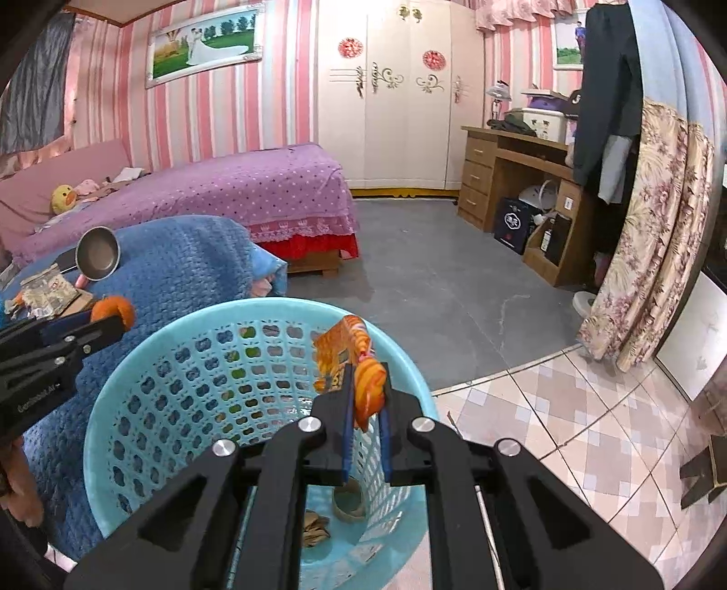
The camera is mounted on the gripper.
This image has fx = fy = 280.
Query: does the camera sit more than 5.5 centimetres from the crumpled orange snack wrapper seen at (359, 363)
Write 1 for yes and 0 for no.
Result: 1
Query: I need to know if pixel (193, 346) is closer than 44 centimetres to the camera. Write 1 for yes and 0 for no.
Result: 1
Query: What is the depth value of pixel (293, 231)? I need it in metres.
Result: 1.029 metres
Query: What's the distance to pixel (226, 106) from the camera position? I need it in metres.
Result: 2.086 metres
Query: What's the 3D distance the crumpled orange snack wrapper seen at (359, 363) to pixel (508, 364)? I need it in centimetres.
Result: 88.0 centimetres
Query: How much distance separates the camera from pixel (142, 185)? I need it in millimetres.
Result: 1252 millimetres
